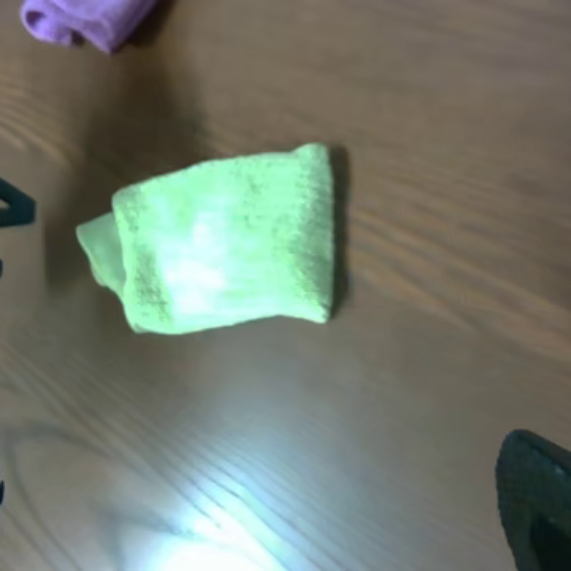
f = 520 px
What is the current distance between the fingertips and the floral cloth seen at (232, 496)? not in view
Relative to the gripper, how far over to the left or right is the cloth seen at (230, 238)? left 0.7 centimetres
